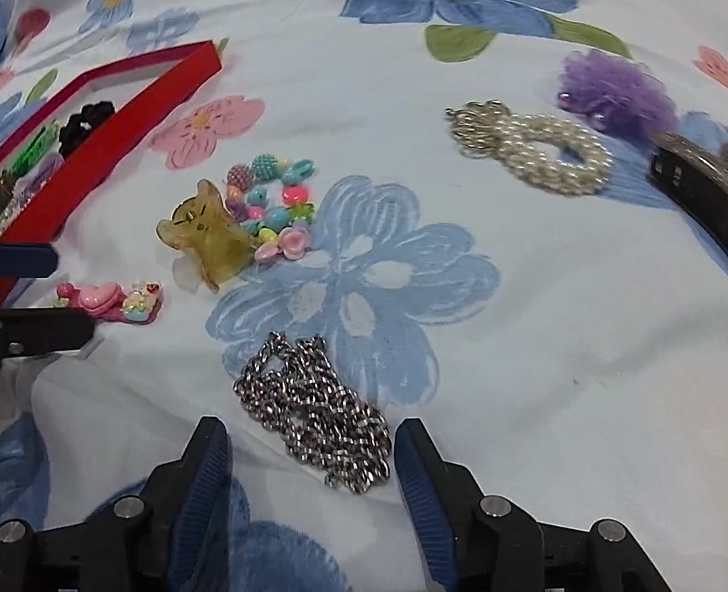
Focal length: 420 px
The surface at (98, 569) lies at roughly 4.7 cm from the camera.
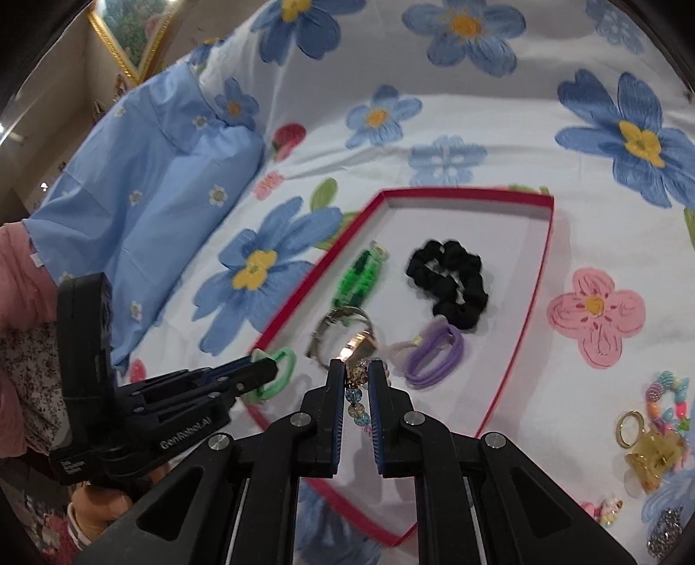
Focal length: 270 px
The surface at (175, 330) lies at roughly 38.9 cm from the camera.
